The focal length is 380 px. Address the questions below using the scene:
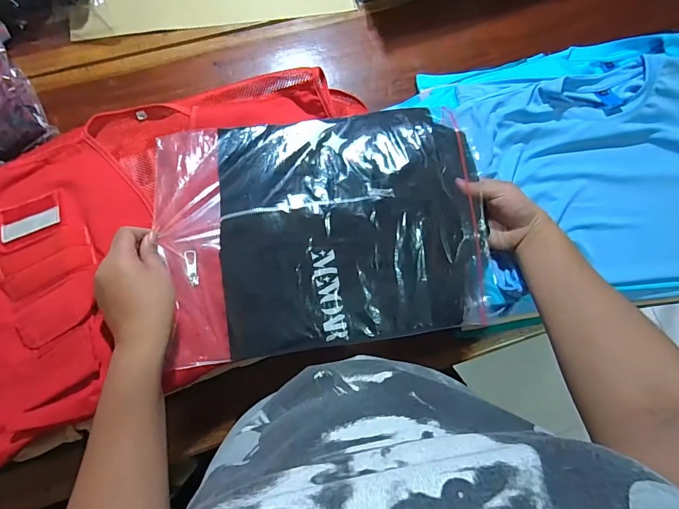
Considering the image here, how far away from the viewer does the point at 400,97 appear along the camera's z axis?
59.1cm

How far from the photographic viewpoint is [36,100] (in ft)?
1.717

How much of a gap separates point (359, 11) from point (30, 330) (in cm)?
64.4

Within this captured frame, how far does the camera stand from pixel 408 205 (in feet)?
1.454

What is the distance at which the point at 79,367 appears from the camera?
398 mm

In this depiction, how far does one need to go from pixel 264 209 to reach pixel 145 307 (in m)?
0.160

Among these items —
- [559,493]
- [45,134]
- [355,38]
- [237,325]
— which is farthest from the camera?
[355,38]

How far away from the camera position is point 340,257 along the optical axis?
0.446 m

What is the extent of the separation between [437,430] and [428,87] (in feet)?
1.568

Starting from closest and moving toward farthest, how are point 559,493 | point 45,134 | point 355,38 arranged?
1. point 559,493
2. point 45,134
3. point 355,38

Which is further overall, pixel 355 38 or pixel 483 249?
pixel 355 38

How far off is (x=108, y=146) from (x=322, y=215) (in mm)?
309

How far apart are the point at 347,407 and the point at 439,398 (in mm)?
69

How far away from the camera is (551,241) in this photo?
431mm

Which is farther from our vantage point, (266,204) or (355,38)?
(355,38)

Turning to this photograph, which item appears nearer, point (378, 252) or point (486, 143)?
point (378, 252)

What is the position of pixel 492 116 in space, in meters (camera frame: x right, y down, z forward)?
(0.201, -0.184, 0.505)

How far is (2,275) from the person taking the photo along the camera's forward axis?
1.423 ft

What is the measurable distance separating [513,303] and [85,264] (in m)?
0.522

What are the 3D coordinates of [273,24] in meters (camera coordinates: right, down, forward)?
(-0.106, -0.369, 0.586)

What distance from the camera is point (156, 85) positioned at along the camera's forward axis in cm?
55.9

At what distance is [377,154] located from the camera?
45.7 cm

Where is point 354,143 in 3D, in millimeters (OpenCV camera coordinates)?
(18, -139, 467)
